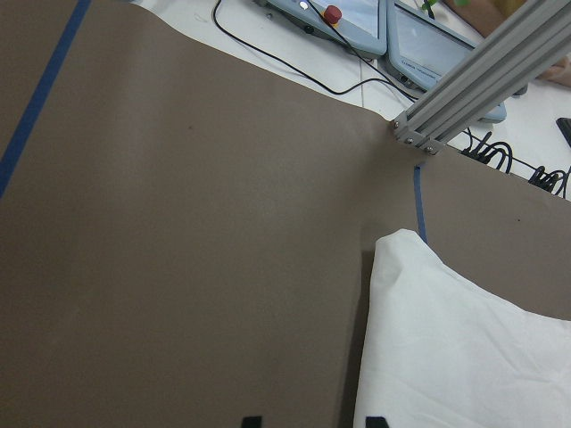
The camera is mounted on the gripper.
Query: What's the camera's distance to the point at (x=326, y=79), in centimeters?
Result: 68 cm
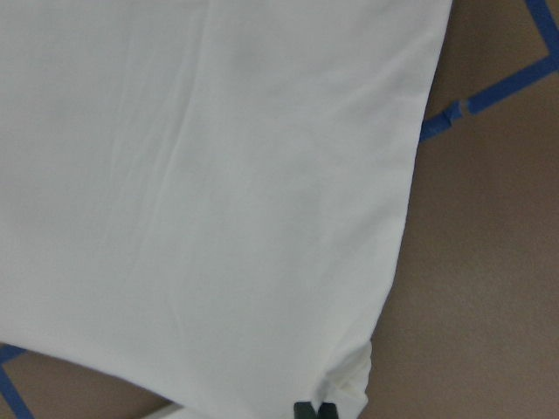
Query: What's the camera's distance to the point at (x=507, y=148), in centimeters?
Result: 23 cm
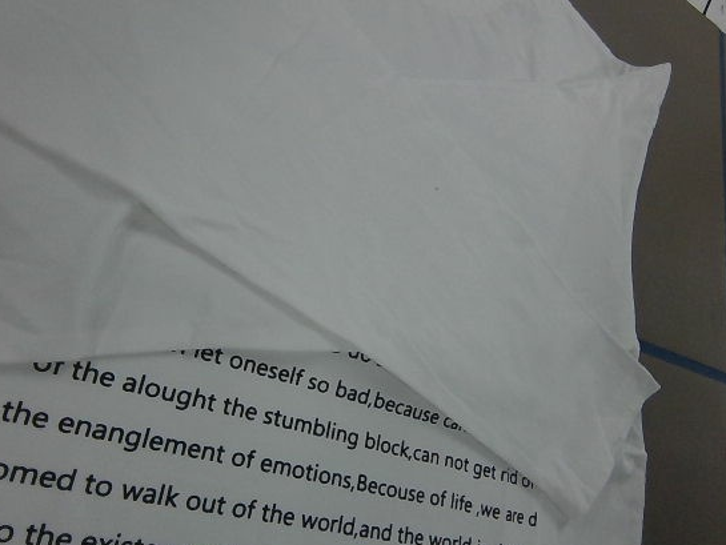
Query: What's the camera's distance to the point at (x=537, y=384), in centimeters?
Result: 41 cm
